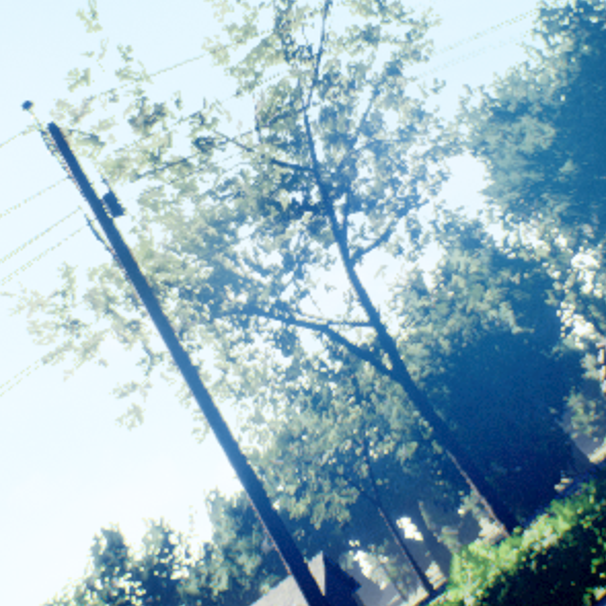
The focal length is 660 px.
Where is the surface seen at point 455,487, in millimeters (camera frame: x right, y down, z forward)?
(14081, 16427, 64359)

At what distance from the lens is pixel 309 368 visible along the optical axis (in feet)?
88.4

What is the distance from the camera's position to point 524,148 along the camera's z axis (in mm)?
58895

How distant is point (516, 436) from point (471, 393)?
710 cm

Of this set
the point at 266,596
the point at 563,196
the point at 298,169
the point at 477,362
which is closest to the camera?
the point at 298,169

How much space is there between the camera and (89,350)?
24964mm

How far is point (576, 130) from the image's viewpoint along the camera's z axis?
57573 millimetres

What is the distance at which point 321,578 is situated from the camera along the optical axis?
116 ft

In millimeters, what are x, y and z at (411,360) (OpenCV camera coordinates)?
(9686, 4581, 60022)

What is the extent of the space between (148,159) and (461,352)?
41413 mm

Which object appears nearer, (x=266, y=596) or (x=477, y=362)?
(x=266, y=596)

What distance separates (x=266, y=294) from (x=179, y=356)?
18070 mm

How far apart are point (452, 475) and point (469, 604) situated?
45362 mm

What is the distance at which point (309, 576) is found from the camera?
8052 millimetres

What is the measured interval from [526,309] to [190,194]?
5906 cm

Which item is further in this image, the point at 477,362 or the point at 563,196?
the point at 477,362

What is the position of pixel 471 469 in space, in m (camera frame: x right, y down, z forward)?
(5.83, 5.50, 23.94)

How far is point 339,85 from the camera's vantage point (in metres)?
23.3

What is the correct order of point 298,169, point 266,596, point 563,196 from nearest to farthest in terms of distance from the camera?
1. point 298,169
2. point 266,596
3. point 563,196

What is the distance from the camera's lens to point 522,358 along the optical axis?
6148cm

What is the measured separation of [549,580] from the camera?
19.9 metres

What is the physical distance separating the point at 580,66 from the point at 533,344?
25.8 metres
